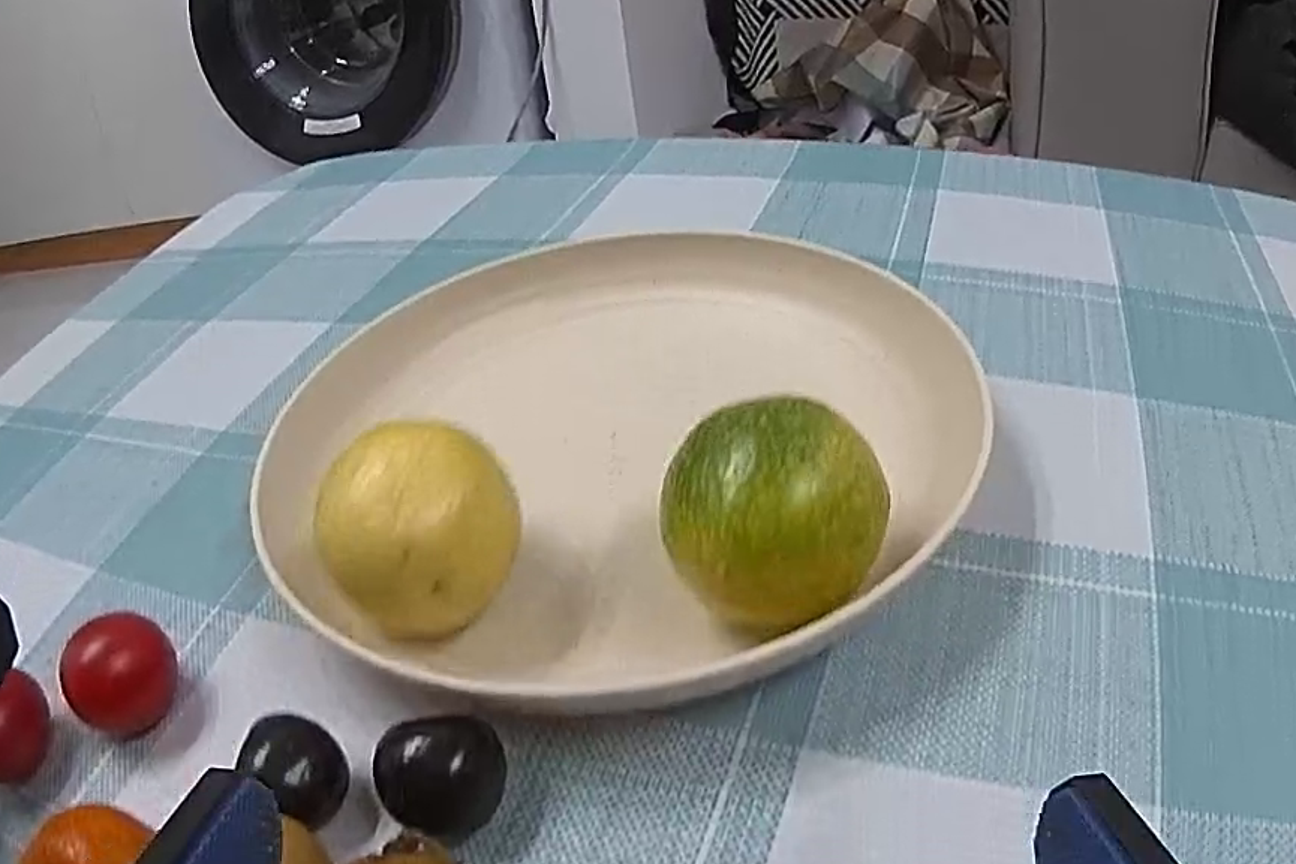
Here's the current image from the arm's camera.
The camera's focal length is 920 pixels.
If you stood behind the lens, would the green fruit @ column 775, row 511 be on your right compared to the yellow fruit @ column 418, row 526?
Yes.
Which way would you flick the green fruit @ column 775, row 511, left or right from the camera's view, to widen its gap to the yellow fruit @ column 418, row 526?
Right.
